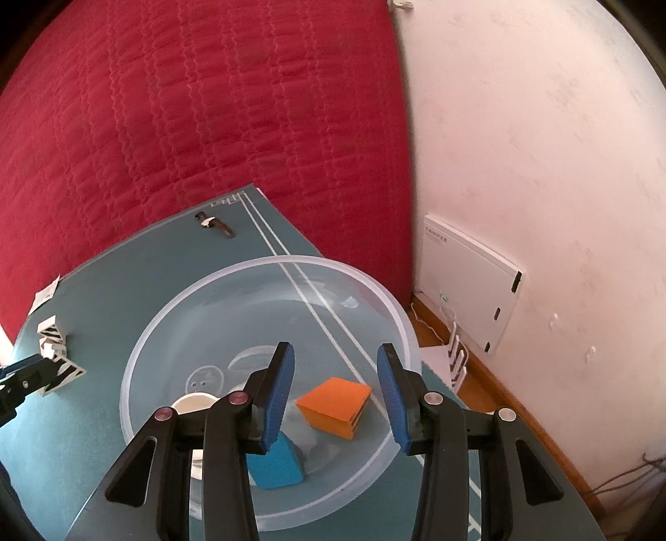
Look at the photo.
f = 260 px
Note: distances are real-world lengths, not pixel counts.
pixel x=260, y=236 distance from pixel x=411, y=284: 32.4 inches
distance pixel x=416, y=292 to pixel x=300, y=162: 27.5 inches
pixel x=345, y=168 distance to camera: 26.5 inches
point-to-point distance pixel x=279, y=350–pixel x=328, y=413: 1.7 inches
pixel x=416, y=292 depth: 40.9 inches
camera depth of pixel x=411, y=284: 41.6 inches
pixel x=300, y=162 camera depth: 24.3 inches
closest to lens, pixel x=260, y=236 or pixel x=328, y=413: pixel x=328, y=413
